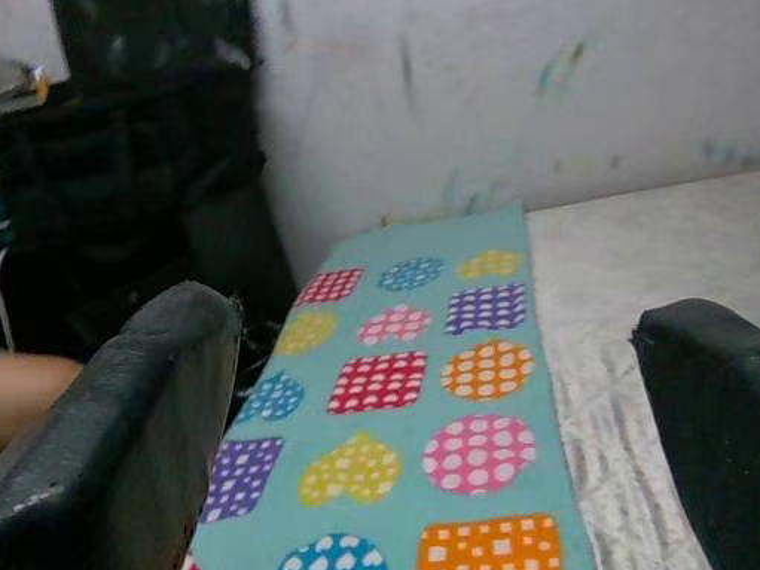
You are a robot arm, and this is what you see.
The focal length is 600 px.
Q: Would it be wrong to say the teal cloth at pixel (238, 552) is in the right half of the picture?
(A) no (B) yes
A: (B) yes
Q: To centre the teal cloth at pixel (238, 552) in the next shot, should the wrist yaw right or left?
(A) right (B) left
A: (B) left
